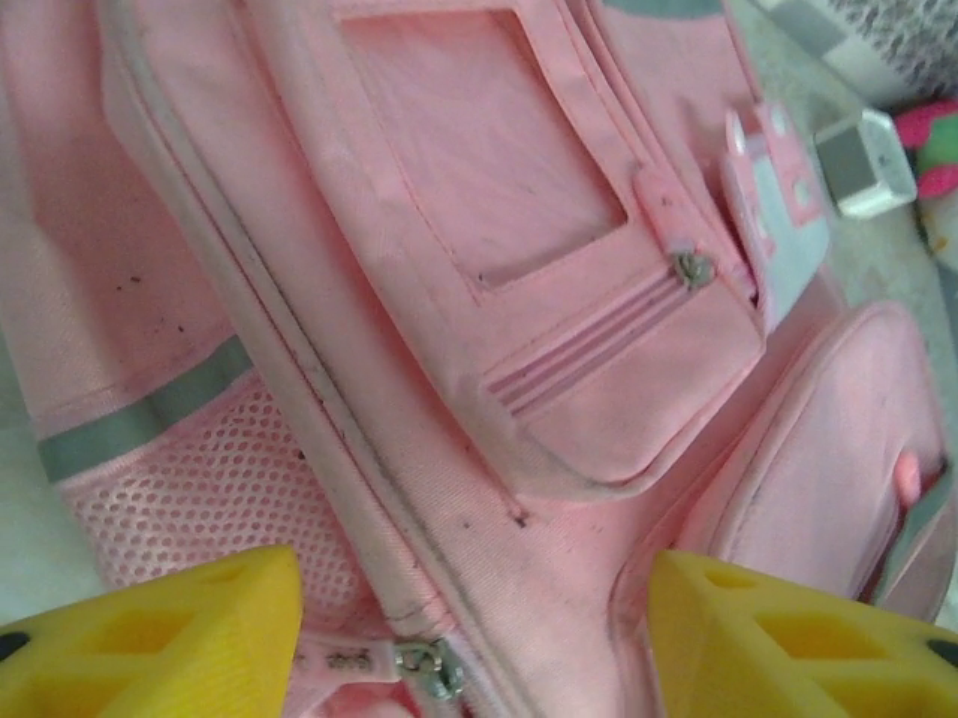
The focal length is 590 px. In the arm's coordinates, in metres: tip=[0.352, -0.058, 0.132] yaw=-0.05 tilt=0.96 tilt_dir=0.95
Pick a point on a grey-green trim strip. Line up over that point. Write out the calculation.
Grey-green trim strip: at (92, 445)
Spot straight below the gripper: (369, 571)
Offset right in the image ≈ -0.049 m
Offset up in the image ≈ 0.026 m
Image right, in the arm's axes = (cos(yaw), sin(yaw)) = (cos(-0.05), sin(-0.05)) = (0.999, -0.050)
Image up, in the arm's axes = (-sin(yaw), cos(yaw)) = (0.050, 0.999)
Move = offset right * image right + offset up * image up = -0.049 * (0.999, -0.050) + 0.026 * (0.050, 0.999) = (-0.048, 0.028) m
Target = tip + move = (0.352, -0.058) + (-0.048, 0.028) = (0.304, -0.030) m
Length of the move = sqrt((-0.048)^2 + 0.028^2) = 0.056 m
Lined up before moving (within 0.02 m)? 0.056 >= 0.02, so no
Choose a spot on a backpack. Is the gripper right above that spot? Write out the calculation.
Backpack: at (288, 332)
Spot straight below the gripper: (369, 571)
Offset right in the image ≈ -0.022 m
Offset up in the image ≈ 0.047 m
Image right, in the arm's axes = (cos(yaw), sin(yaw)) = (cos(-0.05), sin(-0.05)) = (0.999, -0.050)
Image up, in the arm's axes = (-sin(yaw), cos(yaw)) = (0.050, 0.999)
Move = offset right * image right + offset up * image up = -0.022 * (0.999, -0.050) + 0.047 * (0.050, 0.999) = (-0.020, 0.048) m
Target = tip + move = (0.352, -0.058) + (-0.020, 0.048) = (0.332, -0.010) m
Length of the move = sqrt((-0.020)^2 + 0.048^2) = 0.052 m
Lined up (within 0.02 m)? 0.052 >= 0.02, so no
